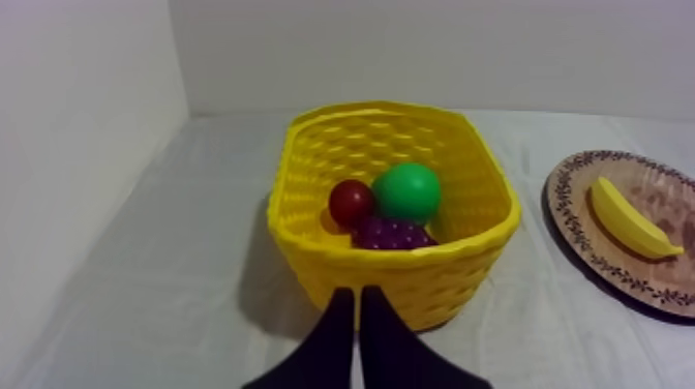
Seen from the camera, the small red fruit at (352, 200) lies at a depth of 41cm.
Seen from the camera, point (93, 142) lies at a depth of 44cm.
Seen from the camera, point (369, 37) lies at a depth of 64cm.
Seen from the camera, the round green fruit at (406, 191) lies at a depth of 40cm.
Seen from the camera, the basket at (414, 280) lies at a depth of 26cm.
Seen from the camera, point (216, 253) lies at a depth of 42cm.
